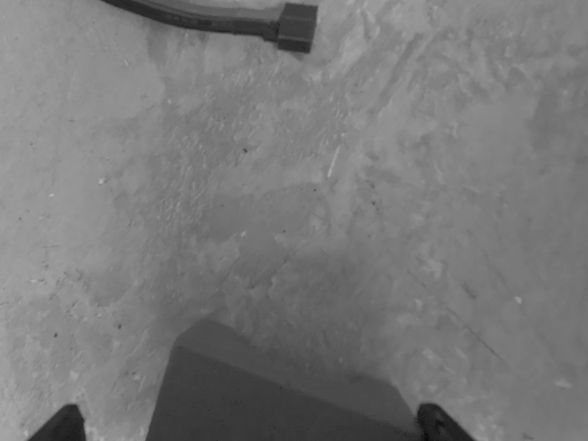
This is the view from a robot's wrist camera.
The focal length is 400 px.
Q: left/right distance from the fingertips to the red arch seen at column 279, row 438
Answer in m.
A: Compared with the fingertips, the red arch seen at column 279, row 438 sits off to the side by 0.008 metres to the right.
